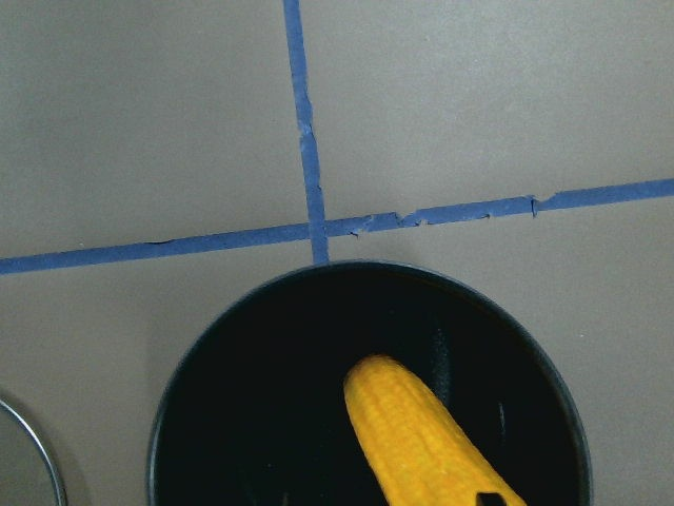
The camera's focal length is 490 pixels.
The surface at (144, 344) closer than 20 cm to the lens?
a. Yes
b. No
Answer: b
distance camera the surface at (371, 137)
a. 29 cm
b. 55 cm
Answer: a
Am I right that the surface at (430, 467) is closer to the camera than the surface at (527, 80), or not?
a. No
b. Yes
Answer: b
How far apart are the surface at (144, 344) and the surface at (658, 136) in real space, point to point?
a. 75 cm
b. 33 cm
c. 50 cm
d. 22 cm
Answer: b
How far is the surface at (430, 467) away from the surface at (510, 137)?
a. 55 cm
b. 33 cm
c. 19 cm
d. 92 cm
Answer: c
In this picture, how far from the camera is the surface at (658, 136)?
a. 28 cm
b. 48 cm
Answer: a
I'm wondering how far the surface at (527, 80) is from the surface at (149, 333).
a. 90 cm
b. 49 cm
c. 27 cm
Answer: c
Can you tell how far the surface at (149, 333) is from the camera?
a. 48 cm
b. 29 cm
c. 78 cm
d. 18 cm
Answer: b
